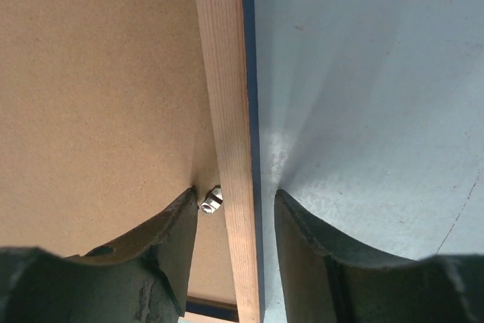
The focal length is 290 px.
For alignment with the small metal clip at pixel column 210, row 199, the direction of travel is left.
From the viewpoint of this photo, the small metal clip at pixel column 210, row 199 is 15.8 cm away.
